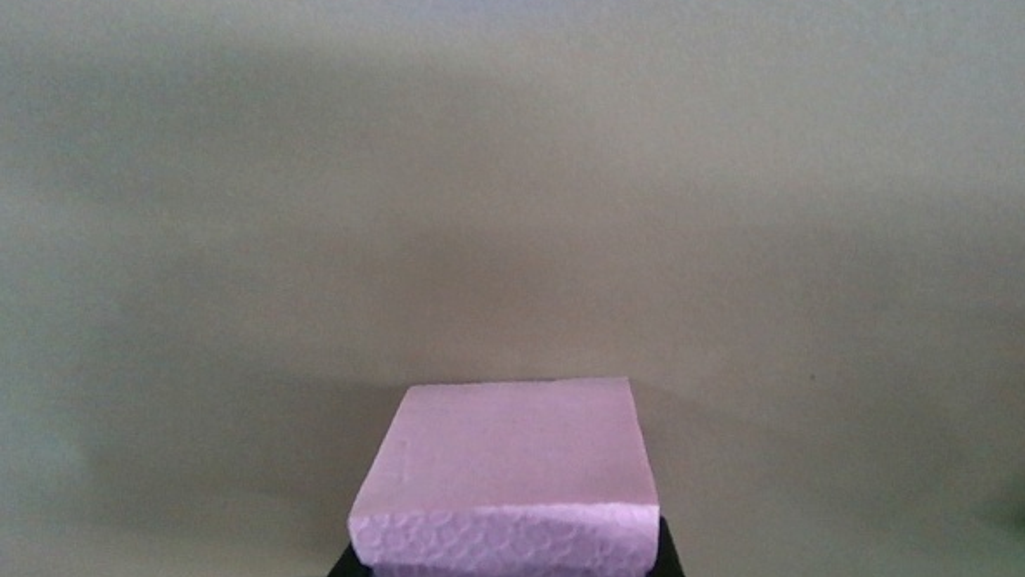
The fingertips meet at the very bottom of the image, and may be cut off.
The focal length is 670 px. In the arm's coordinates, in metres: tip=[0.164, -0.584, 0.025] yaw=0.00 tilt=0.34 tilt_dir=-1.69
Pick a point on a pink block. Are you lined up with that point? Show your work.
Pink block: at (506, 510)
Going straight down, the gripper lands at: (517, 568)
Gap right in the image ≈ 0.003 m
Gap up in the image ≈ 0.040 m
Image right, in the arm's axes = (cos(yaw), sin(yaw)) = (cos(0.00), sin(0.00)) = (1.000, 0.000)
Image up, in the arm's axes = (-sin(yaw), cos(yaw)) = (0.000, 1.000)
Move = gap right · image right + gap up · image up = 0.003 · (1.000, 0.000) + 0.040 · (0.000, 1.000) = (0.003, 0.040) m
Target = tip + move = (0.164, -0.584) + (0.003, 0.040) = (0.167, -0.544) m
Distance to move = √(0.003² + 0.040²) = 0.040 m
Lined up (within 0.02 m)? 0.040 ≥ 0.02, so no
